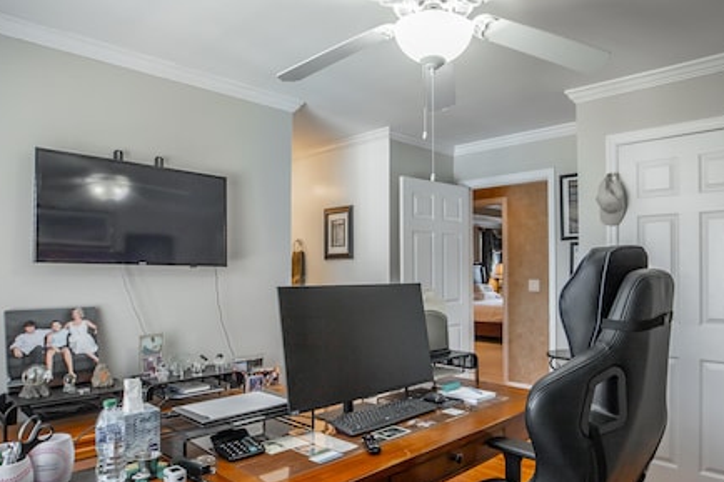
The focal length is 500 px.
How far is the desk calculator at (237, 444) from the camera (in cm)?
147.0
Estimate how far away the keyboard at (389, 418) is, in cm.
173.1
